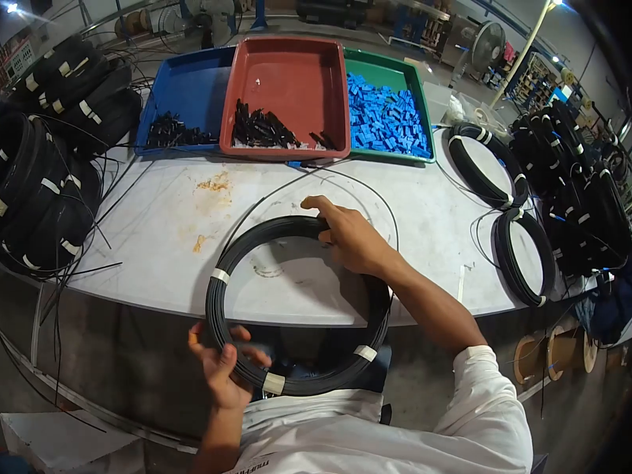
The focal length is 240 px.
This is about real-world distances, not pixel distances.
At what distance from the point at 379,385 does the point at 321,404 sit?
0.147 m

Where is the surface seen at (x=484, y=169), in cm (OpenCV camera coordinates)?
(52.2, -20.4, 59.2)

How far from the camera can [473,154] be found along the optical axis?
61.2cm

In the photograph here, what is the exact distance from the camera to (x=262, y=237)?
0.353 meters

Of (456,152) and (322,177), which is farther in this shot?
(456,152)

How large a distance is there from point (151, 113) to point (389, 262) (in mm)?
620

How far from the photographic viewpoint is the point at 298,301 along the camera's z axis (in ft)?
1.182

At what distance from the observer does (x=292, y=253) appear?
1.310 feet

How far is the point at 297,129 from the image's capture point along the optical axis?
19.71 inches

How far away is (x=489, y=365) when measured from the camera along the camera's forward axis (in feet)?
0.766

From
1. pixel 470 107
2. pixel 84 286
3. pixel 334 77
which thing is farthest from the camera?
pixel 470 107

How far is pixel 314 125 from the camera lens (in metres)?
0.512

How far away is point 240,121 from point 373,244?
390mm

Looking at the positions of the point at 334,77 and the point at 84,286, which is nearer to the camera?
the point at 84,286

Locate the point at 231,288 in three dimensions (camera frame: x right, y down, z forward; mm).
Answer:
(-130, 81, 358)

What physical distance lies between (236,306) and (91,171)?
0.482m

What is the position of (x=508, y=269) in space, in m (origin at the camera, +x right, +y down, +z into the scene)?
(0.432, 0.069, 0.411)

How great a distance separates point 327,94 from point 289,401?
26.31 inches

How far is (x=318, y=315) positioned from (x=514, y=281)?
446 millimetres

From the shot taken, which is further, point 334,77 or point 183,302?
point 334,77

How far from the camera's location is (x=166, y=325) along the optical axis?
910mm

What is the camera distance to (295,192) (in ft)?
1.484

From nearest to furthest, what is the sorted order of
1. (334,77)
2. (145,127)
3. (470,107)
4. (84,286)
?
1. (84,286)
2. (145,127)
3. (334,77)
4. (470,107)
